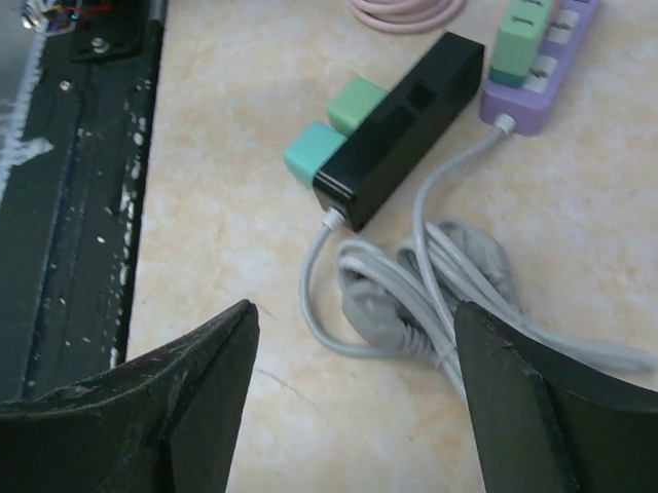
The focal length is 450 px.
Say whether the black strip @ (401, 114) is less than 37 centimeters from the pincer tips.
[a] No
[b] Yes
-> b
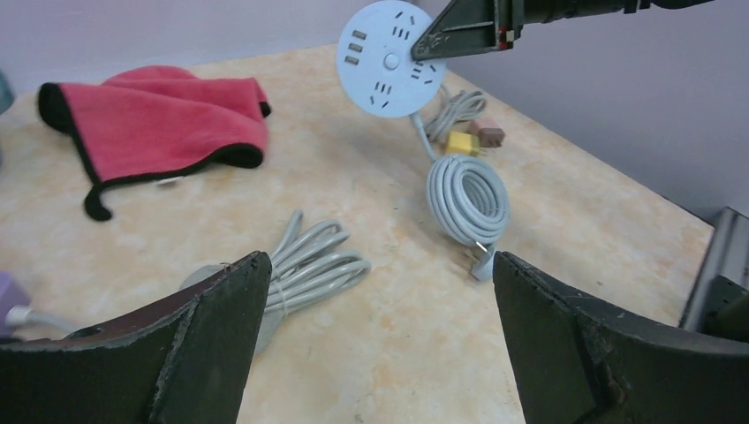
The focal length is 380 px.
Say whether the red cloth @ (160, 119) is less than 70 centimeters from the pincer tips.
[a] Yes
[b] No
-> a
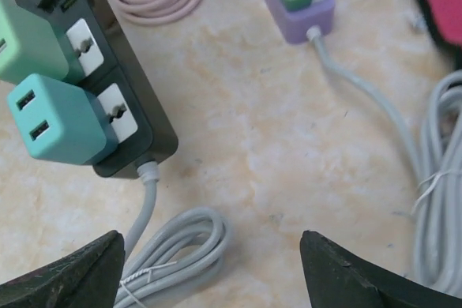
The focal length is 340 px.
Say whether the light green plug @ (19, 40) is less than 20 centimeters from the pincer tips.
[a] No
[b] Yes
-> b
